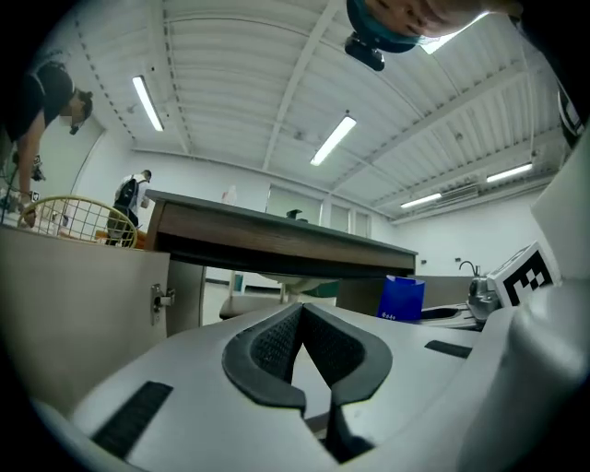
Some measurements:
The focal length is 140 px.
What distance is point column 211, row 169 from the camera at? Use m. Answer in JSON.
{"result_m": 2.75}
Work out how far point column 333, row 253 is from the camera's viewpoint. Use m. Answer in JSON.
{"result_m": 0.28}
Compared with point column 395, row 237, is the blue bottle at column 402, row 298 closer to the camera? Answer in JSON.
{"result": true}
